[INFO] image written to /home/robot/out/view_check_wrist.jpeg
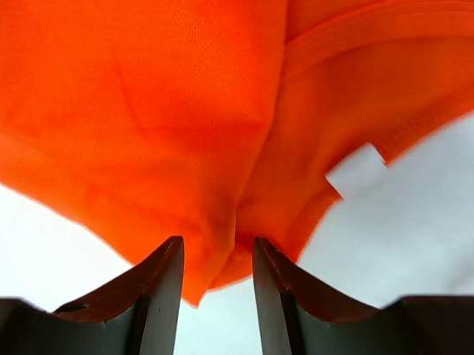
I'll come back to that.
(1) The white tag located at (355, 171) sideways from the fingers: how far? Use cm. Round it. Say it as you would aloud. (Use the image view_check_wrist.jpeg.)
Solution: right: seven centimetres
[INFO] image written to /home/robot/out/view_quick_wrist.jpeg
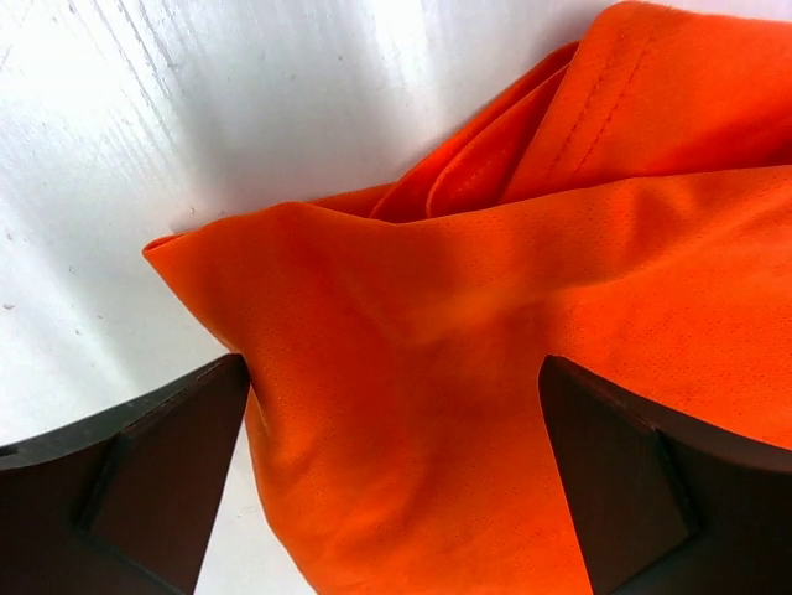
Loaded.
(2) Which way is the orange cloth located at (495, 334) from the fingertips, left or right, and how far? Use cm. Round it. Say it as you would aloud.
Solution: right: three centimetres
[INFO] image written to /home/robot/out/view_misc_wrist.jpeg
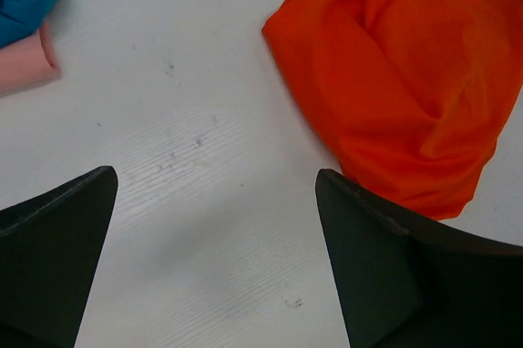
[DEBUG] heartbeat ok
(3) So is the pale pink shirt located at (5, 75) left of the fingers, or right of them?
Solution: left
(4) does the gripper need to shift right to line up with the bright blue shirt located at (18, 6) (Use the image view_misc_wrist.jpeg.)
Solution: no
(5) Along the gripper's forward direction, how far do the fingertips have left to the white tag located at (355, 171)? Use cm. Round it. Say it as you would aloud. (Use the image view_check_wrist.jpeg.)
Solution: three centimetres
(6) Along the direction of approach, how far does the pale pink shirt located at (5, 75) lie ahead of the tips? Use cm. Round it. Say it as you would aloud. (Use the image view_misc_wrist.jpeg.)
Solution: seventeen centimetres
